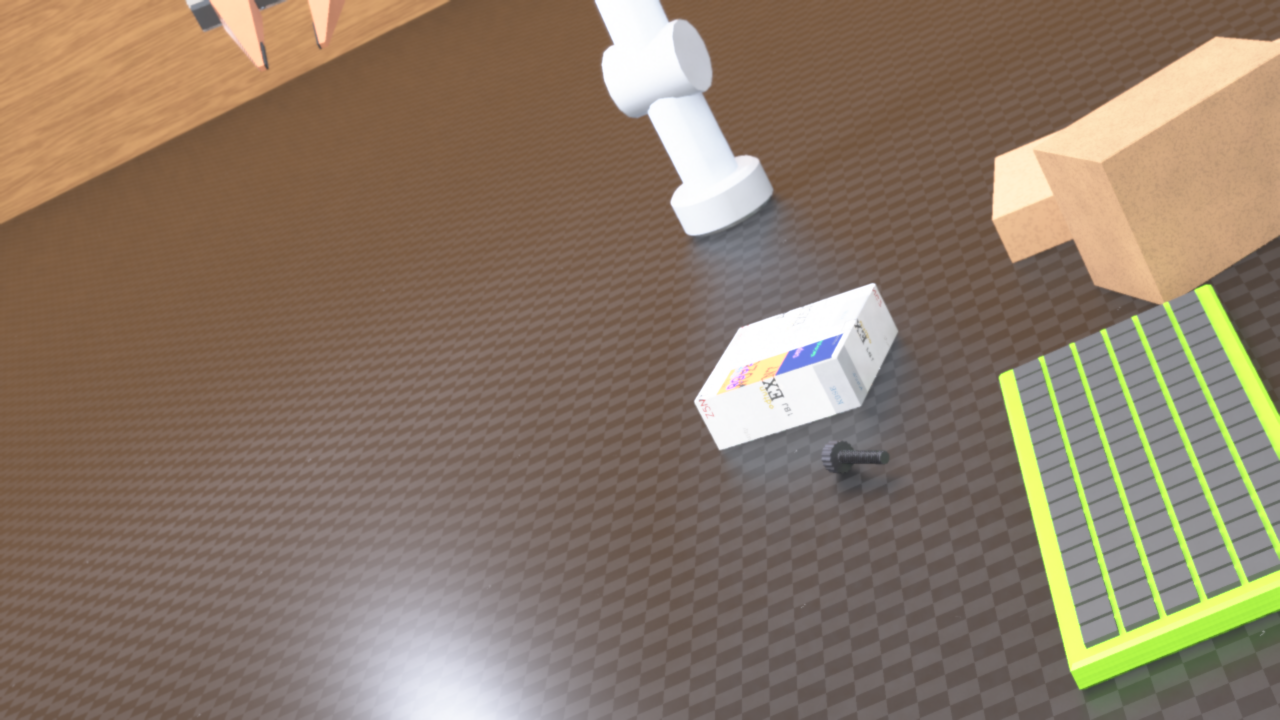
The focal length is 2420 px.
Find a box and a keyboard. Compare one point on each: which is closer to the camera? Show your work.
Box: at (797, 367), depth ~ 149.2 cm
Keyboard: at (1151, 484), depth ~ 117.2 cm
Depths: 117.2 < 149.2
Answer: keyboard
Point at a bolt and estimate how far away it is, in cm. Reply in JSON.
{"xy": [846, 456], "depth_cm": 139.8}
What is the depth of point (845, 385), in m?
1.486
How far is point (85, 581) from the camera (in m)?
1.948
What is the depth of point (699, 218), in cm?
197.8
